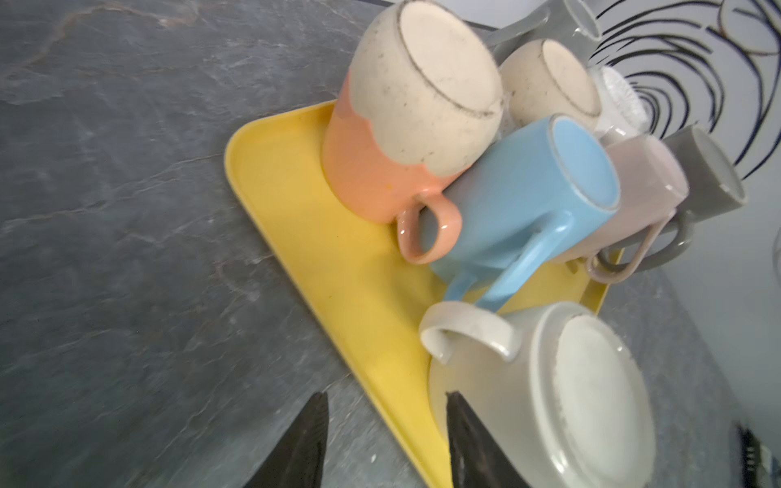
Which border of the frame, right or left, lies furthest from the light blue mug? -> left
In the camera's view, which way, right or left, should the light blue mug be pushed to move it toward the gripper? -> left
